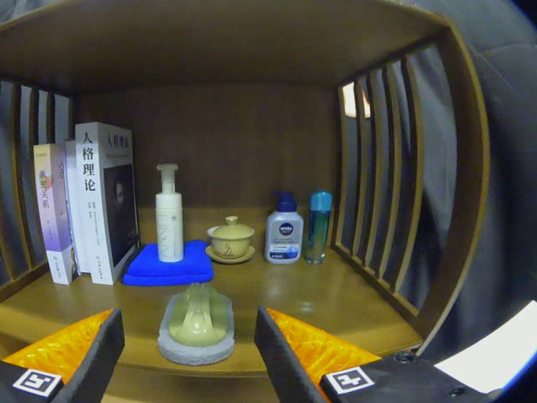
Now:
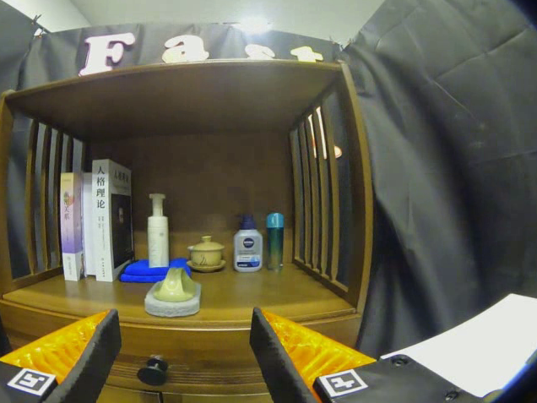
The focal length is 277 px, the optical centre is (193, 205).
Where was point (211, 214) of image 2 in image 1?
[237, 187]
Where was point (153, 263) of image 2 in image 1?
[164, 255]
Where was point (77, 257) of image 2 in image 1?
[65, 254]
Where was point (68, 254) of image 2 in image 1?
[54, 252]
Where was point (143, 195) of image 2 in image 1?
[148, 165]
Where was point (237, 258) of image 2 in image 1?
[271, 247]
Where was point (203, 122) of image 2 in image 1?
[228, 69]
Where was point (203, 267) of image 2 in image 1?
[228, 259]
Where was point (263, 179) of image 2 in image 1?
[302, 144]
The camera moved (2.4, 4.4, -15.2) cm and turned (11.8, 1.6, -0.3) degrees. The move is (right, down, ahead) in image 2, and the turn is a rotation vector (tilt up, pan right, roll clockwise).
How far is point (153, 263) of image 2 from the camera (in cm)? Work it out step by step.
Match in image 1: (164, 255)
Lens distortion: too large to triangulate
Depth ~ 56.6 cm
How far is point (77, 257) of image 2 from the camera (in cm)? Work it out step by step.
Match in image 1: (65, 254)
Lens distortion: too large to triangulate
Depth ~ 49.7 cm
